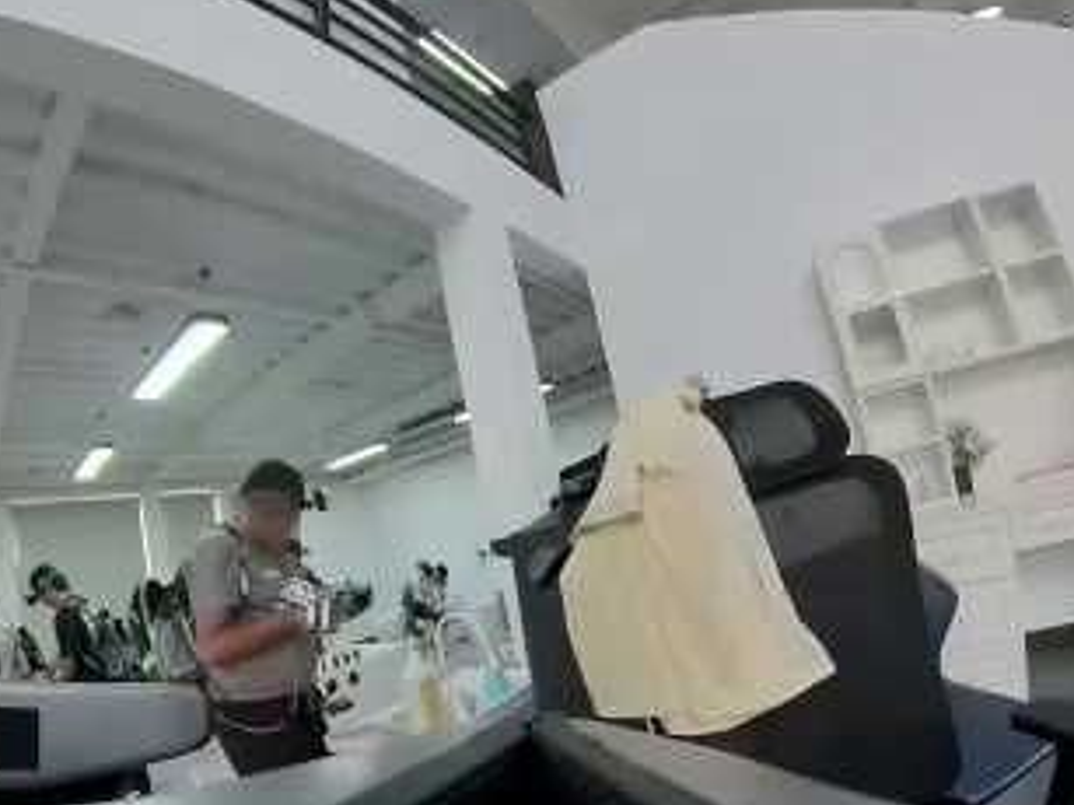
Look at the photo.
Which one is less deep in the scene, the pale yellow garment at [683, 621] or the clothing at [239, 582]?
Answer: the pale yellow garment
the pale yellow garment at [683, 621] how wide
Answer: ~0.300 metres
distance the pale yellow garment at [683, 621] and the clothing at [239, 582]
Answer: ~1.297 metres
